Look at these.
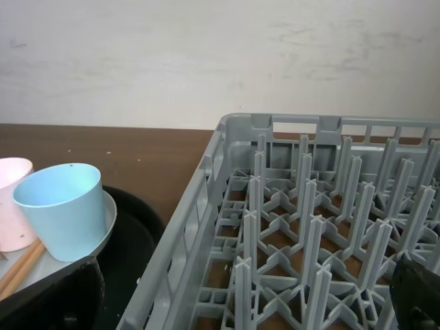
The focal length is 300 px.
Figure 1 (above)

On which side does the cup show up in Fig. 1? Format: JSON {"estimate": "left"}
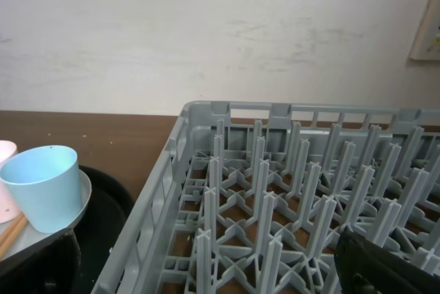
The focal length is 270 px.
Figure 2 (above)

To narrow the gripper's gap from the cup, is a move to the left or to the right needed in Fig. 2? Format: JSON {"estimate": "left"}
